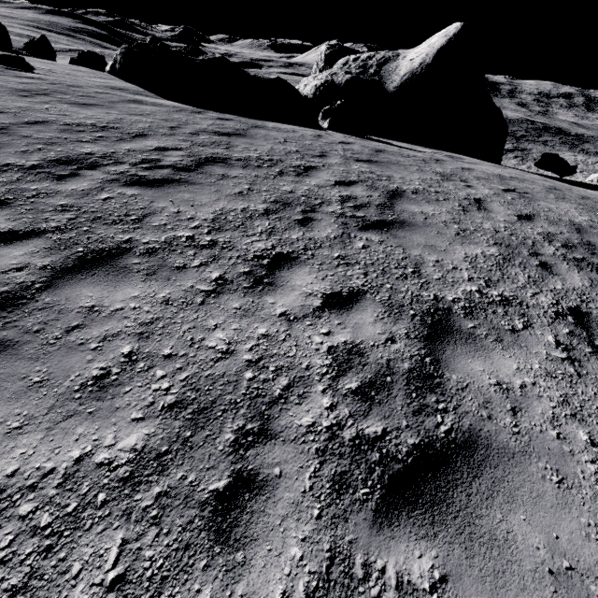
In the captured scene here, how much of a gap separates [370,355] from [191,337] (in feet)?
5.82

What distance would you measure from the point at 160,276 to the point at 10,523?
2.37 metres

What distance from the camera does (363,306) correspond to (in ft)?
11.7

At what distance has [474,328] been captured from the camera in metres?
3.56

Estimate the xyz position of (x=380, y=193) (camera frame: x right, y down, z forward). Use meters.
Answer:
(1.79, -2.30, 6.55)

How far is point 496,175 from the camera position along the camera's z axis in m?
10.0

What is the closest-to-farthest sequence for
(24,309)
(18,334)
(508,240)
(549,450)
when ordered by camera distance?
(549,450)
(18,334)
(24,309)
(508,240)

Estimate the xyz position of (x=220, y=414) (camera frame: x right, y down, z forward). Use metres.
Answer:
(-0.61, 0.91, 2.35)

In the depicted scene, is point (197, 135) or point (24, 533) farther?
point (197, 135)

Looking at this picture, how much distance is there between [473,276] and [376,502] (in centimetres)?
364

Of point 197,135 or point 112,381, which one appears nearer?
point 112,381

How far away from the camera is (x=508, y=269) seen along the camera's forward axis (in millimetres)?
4777

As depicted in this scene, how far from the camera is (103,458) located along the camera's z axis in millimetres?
2016

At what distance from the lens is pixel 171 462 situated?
2053mm

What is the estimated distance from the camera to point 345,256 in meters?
4.38

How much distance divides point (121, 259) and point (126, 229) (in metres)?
0.73

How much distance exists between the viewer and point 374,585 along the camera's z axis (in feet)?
5.62

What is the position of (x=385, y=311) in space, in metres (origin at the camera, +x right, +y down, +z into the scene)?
(1.03, 0.15, 3.56)

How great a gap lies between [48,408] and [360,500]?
2341mm

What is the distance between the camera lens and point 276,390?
101 inches

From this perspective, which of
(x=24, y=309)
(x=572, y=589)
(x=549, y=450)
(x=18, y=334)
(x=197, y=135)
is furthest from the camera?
(x=197, y=135)

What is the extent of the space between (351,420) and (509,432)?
1387 mm

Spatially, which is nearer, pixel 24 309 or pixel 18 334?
pixel 18 334
